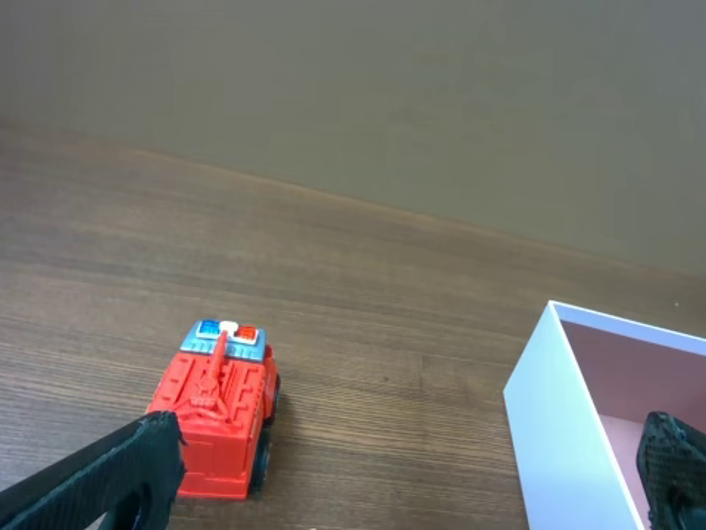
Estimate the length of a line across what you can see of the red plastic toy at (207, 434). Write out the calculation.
Real size ≈ 8.3 cm
Endpoints: (198, 496), (226, 322)
Size in the image = sqrt((226 - 198)^2 + (496 - 322)^2) = 176 px
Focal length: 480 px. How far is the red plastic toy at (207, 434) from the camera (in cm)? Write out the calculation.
Distance from the camera = focal length * real size / size in the image = 480 * 8.3 / 176 = 22.6 cm
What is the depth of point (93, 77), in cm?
53.2
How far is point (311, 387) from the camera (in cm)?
32.6
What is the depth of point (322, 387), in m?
0.329
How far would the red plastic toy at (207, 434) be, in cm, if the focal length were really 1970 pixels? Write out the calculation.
Distance from the camera = focal length * real size / size in the image = 1970 * 8.3 / 176 = 92.9 cm
